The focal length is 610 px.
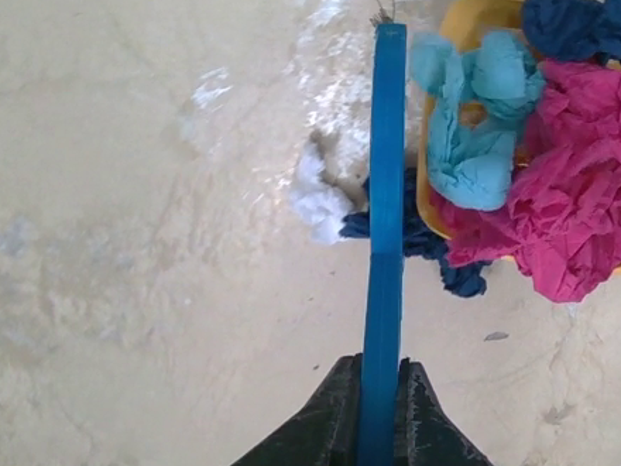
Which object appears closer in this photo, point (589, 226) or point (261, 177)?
point (589, 226)

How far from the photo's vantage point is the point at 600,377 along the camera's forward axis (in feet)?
1.153

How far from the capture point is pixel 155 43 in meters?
0.308

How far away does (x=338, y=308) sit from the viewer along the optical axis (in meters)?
0.364

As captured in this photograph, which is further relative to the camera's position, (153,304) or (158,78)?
(153,304)

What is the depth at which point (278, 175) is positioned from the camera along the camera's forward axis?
1.079 ft

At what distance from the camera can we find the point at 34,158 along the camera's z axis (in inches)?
13.91

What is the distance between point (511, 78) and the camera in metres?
0.202

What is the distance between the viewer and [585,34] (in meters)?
0.192

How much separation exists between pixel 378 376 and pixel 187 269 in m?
0.269

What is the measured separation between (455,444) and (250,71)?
0.248 metres

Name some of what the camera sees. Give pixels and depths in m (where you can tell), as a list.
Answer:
- bench [89, 134]: 0.340 m
- blue scraper [383, 177]

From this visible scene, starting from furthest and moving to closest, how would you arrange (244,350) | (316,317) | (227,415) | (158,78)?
1. (227,415)
2. (244,350)
3. (316,317)
4. (158,78)

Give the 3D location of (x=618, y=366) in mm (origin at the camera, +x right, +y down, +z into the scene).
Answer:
(190, 82, 345)

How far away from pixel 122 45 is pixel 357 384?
247 mm

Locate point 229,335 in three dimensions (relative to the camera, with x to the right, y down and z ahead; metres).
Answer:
(-0.049, 0.064, 0.390)

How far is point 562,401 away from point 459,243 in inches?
7.99

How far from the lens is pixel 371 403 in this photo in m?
0.108
